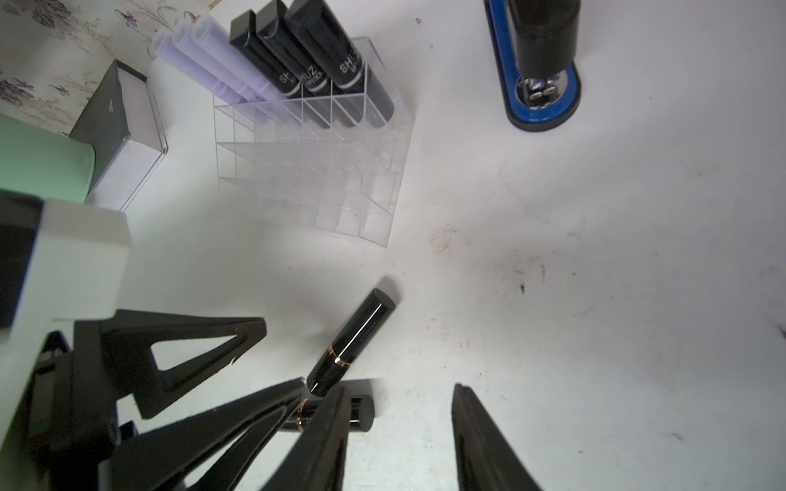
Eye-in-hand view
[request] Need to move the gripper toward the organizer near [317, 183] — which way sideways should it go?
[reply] left
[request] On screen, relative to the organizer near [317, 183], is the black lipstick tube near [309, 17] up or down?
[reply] up
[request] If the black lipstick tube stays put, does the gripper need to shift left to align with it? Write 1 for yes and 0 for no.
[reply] 1
